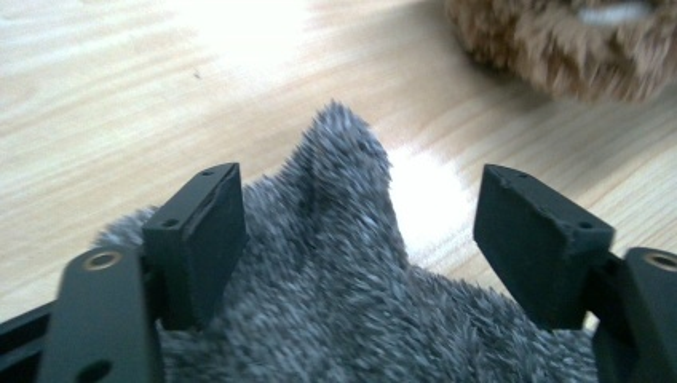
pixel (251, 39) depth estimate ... 19.4 cm.
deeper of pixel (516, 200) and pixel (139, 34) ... Pixel (139, 34).
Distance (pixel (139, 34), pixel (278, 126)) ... 10.2 cm.
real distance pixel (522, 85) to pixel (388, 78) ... 7.4 cm.
